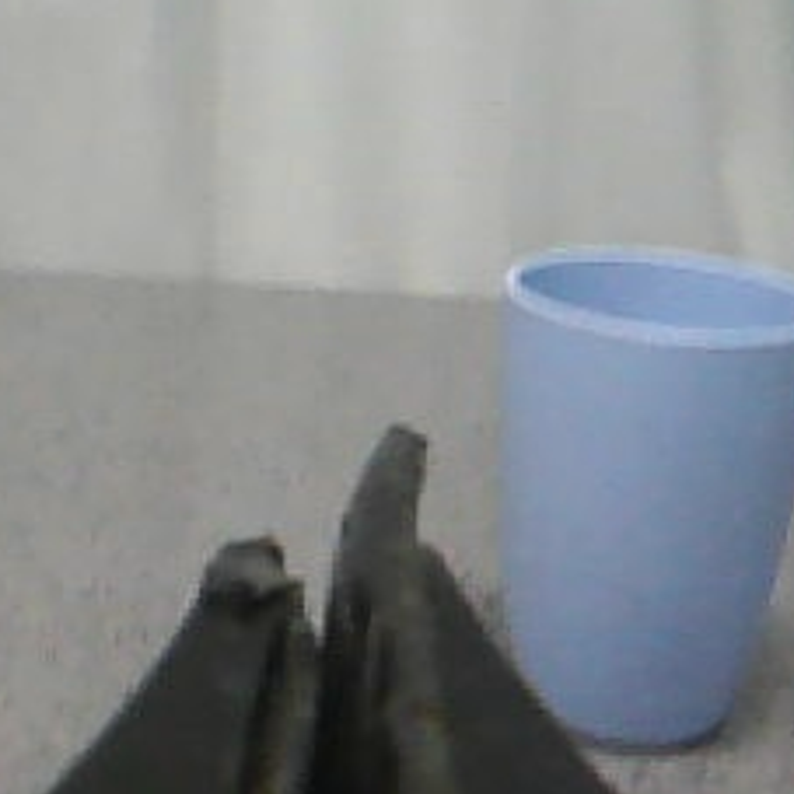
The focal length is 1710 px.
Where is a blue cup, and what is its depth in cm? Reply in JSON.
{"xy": [666, 369], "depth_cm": 38.2}
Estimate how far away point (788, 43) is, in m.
0.794
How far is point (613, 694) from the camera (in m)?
0.414
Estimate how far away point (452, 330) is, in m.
0.772
